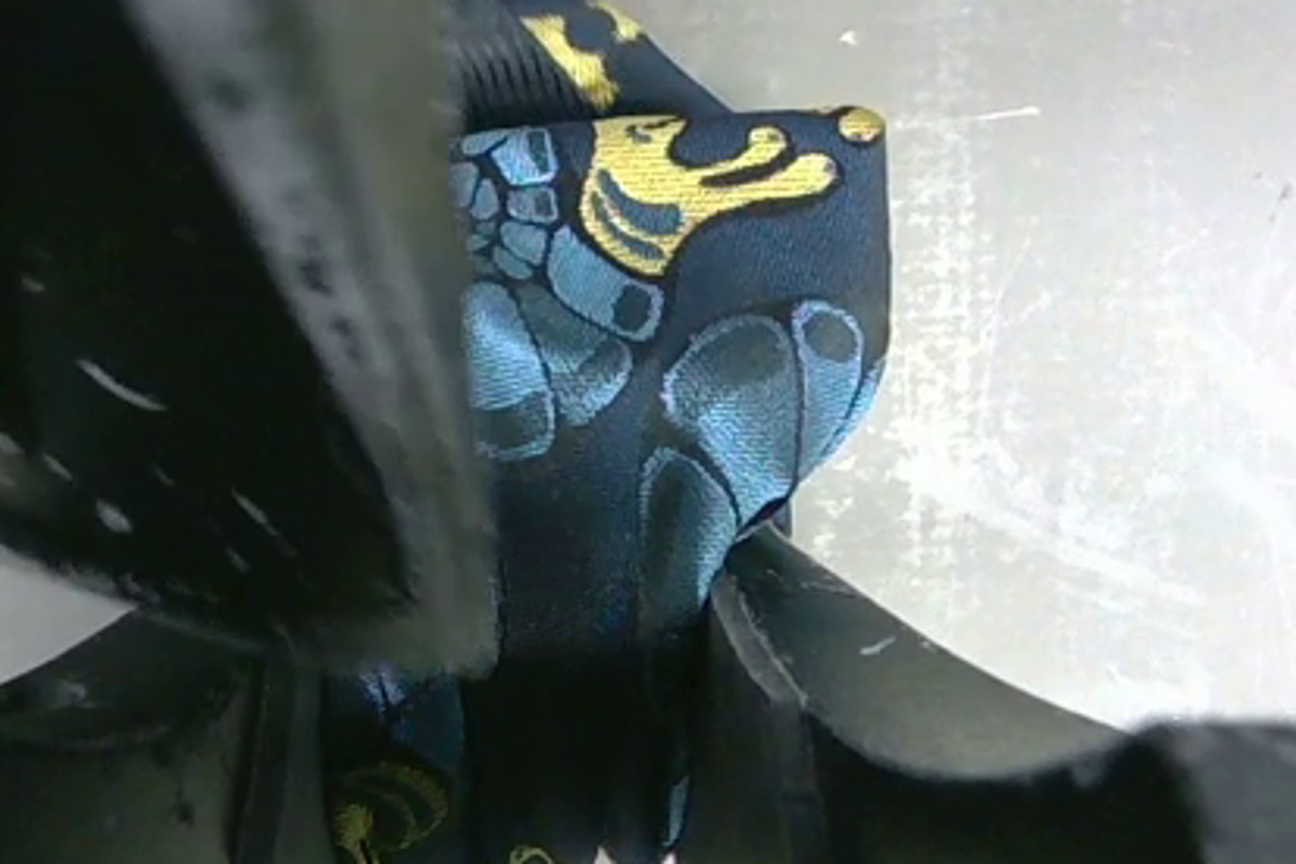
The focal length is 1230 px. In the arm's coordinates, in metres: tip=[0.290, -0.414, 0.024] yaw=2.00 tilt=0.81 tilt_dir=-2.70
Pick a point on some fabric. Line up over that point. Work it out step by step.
Fabric: at (674, 308)
Spot straight below the gripper: (521, 469)
Gap right in the picture ~ 0.014 m
Gap up in the picture ~ 0.022 m
Picture right, in the arm's axes = (cos(yaw), sin(yaw)) = (cos(2.00), sin(2.00)) = (-0.416, 0.909)
Picture up, in the arm's axes = (-sin(yaw), cos(yaw)) = (-0.909, -0.416)
Move = gap right * picture right + gap up * picture up = 0.014 * (-0.416, 0.909) + 0.022 * (-0.909, -0.416) = (-0.026, 0.004) m
New position = tip + move = (0.290, -0.414) + (-0.026, 0.004) = (0.264, -0.410) m
Distance to move = sqrt((-0.026)**2 + 0.004**2) = 0.026 m
Lined up before the move (within 0.02 m)? 0.026 >= 0.02, so no
